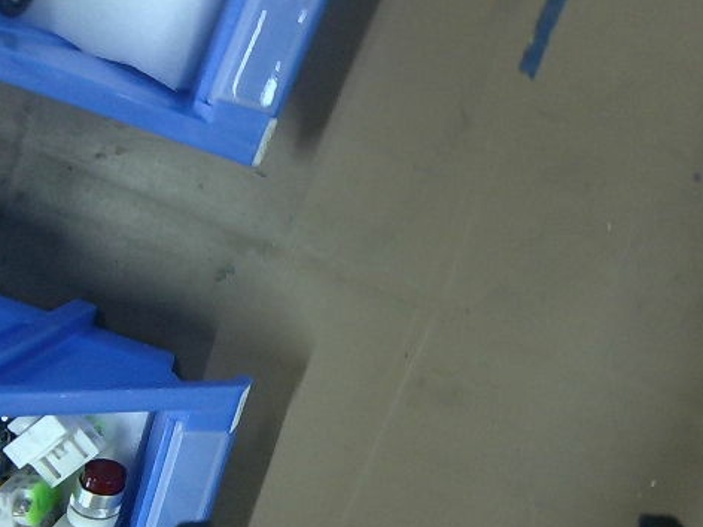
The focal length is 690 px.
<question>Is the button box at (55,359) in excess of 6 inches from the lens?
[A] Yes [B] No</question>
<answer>A</answer>
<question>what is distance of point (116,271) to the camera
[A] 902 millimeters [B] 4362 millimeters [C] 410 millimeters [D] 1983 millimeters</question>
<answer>C</answer>
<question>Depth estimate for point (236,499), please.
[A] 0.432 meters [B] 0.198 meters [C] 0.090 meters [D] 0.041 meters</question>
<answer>A</answer>
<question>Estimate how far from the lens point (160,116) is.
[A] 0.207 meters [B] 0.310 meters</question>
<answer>B</answer>
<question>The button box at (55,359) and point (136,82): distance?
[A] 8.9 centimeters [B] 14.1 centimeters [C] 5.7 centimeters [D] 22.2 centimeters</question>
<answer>B</answer>
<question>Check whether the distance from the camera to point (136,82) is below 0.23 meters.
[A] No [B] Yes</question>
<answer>A</answer>
